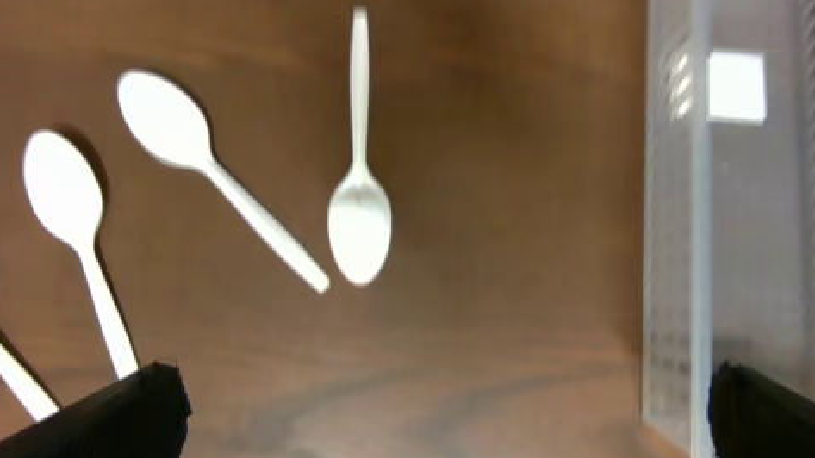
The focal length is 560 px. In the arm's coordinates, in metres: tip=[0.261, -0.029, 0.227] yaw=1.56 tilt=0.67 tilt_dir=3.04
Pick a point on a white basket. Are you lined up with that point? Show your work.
White basket: at (807, 288)
Spot straight below the gripper: (407, 341)
Offset right in the image ≈ 0.244 m
Offset up in the image ≈ 0.035 m
Image right, in the arm's axes = (cos(yaw), sin(yaw)) = (cos(1.56), sin(1.56)) = (0.011, 1.000)
Image up, in the arm's axes = (-sin(yaw), cos(yaw)) = (-1.000, 0.011)
Move = offset right · image right + offset up · image up = 0.244 · (0.011, 1.000) + 0.035 · (-1.000, 0.011) = (-0.032, 0.244) m
Target = tip + move = (0.261, -0.029) + (-0.032, 0.244) = (0.229, 0.215) m
Distance to move = √((-0.032)² + 0.244²) = 0.246 m
Lined up (within 0.02 m)? 0.246 ≥ 0.02, so no
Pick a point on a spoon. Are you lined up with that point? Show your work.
Spoon: at (164, 117)
Spot straight below the gripper: (407, 341)
Offset right in the image ≈ -0.149 m
Offset up in the image ≈ 0.128 m
Image right, in the arm's axes = (cos(yaw), sin(yaw)) = (cos(1.56), sin(1.56)) = (0.011, 1.000)
Image up, in the arm's axes = (-sin(yaw), cos(yaw)) = (-1.000, 0.011)
Move = offset right · image right + offset up · image up = -0.149 · (0.011, 1.000) + 0.128 · (-1.000, 0.011) = (-0.130, -0.148) m
Target = tip + move = (0.261, -0.029) + (-0.130, -0.148) = (0.131, -0.177) m
Distance to move = √((-0.130)² + (-0.148)²) = 0.197 m
Lined up (within 0.02 m)? 0.197 ≥ 0.02, so no
